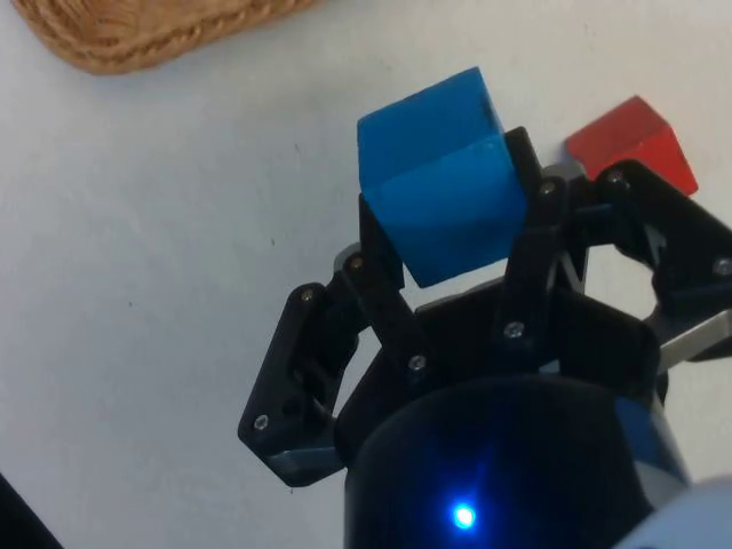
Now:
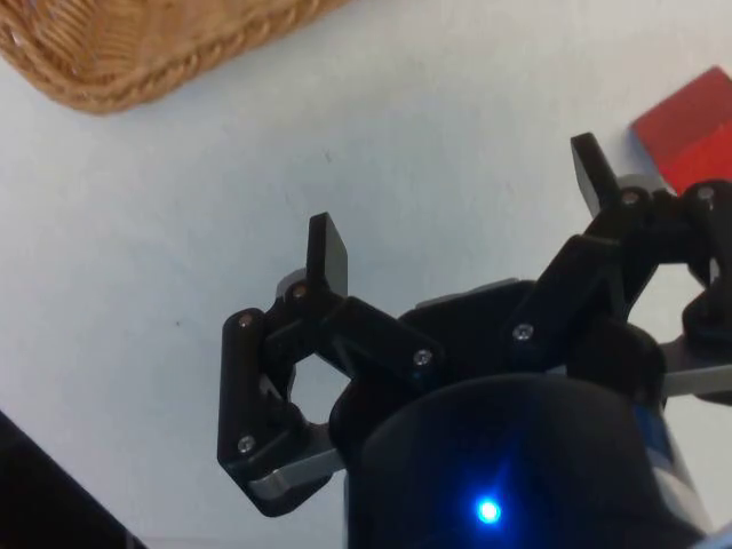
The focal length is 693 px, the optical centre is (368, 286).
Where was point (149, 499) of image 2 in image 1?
[70, 487]
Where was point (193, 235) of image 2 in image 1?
[157, 210]
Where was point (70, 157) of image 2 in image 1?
[45, 122]
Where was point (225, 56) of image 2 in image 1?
[226, 32]
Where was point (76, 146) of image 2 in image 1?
[53, 112]
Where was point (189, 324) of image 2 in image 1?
[139, 301]
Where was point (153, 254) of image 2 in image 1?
[114, 227]
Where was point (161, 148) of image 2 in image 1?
[138, 121]
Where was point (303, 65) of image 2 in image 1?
[284, 57]
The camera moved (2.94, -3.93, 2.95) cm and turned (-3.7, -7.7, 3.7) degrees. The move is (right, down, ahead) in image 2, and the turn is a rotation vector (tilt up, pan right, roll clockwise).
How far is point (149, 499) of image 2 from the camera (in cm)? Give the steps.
In image 1: (70, 487)
Lens distortion: small
Corrected for the turn = (70, 487) rotated by (3.7, 7.7, -3.7) degrees = (190, 446)
Disparity in y = 446 - 499 = -53 px
Pixels from centre = 446 - 286 = 160 px
Depth = (focal length · move down - pixels from centre · move ahead) / disparity = (693 · (-3.93) - 160 · 2.95) / (-53) = (-2723.49 - 472) / (-53) = -3195.49 / (-53) = 60.3 cm
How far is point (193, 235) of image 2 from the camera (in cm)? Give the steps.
In image 1: (157, 210)
Lens distortion: small
Corrected for the turn = (157, 210) rotated by (3.7, 7.7, -3.7) degrees = (248, 178)
Disparity in y = 178 - 235 = -57 px
Pixels from centre = 178 - 286 = -108 px
Depth = (focal length · move down - pixels from centre · move ahead) / disparity = (693 · (-3.93) - (-108) · 2.95) / (-57) = (-2723.49 - (-318.6)) / (-57) = -2404.89 / (-57) = 42.2 cm
